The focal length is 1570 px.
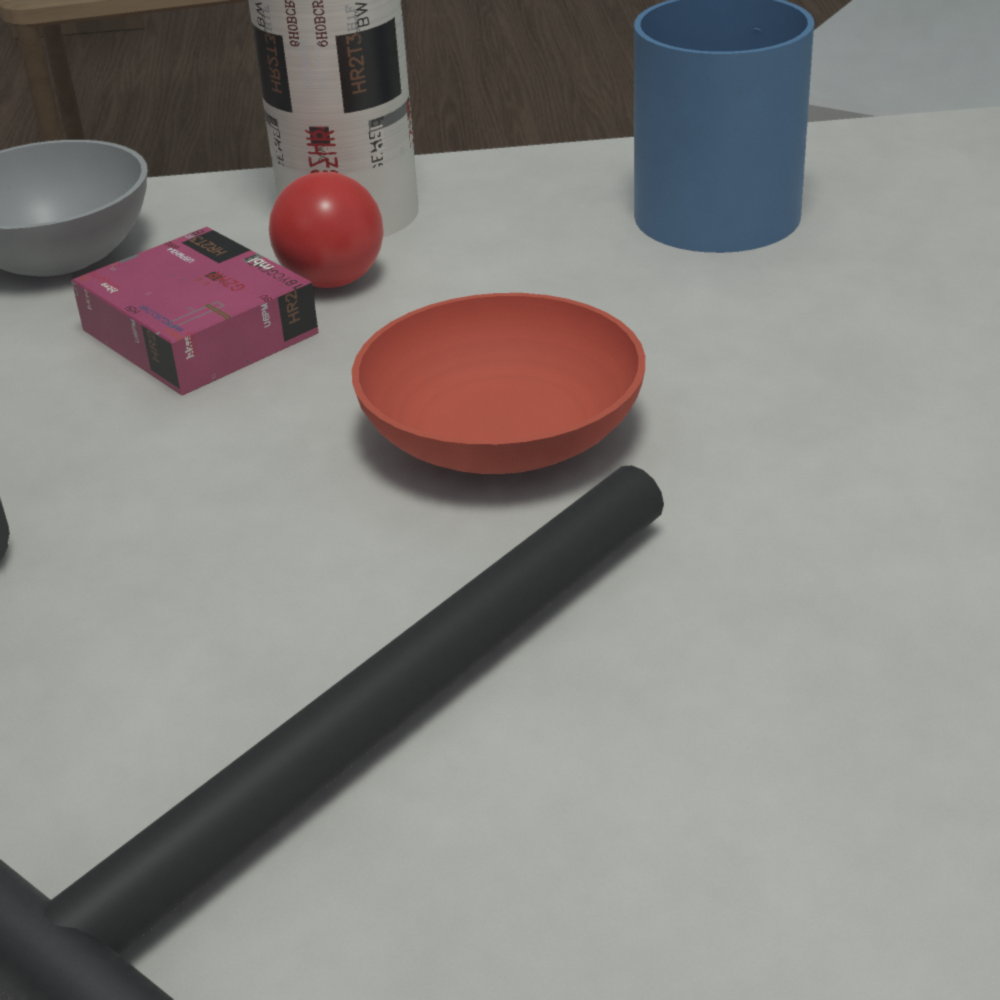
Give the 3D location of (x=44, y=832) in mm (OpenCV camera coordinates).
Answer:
(-145, 106, 497)

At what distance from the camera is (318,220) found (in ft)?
2.458

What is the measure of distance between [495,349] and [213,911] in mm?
315

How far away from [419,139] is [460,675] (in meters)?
2.257

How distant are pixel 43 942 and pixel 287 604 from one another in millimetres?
182

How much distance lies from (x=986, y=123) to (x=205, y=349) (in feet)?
1.607

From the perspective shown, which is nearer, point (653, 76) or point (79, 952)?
point (79, 952)

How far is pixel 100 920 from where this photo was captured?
43.9 cm

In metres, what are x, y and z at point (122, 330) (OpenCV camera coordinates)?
(-0.176, -0.079, 0.728)

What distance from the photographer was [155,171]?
262.9 cm

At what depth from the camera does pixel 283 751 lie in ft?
1.594

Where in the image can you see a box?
(196, 308)

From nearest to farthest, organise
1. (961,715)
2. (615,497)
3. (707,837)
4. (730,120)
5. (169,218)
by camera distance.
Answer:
(707,837) < (961,715) < (615,497) < (730,120) < (169,218)

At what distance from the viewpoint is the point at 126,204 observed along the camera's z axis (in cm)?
79.2

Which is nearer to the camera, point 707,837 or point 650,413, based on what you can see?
point 707,837

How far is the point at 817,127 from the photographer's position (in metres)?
0.922

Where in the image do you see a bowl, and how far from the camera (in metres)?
(64,193), 0.858 metres

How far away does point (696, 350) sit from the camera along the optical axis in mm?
720

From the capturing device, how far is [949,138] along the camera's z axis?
2.951 feet
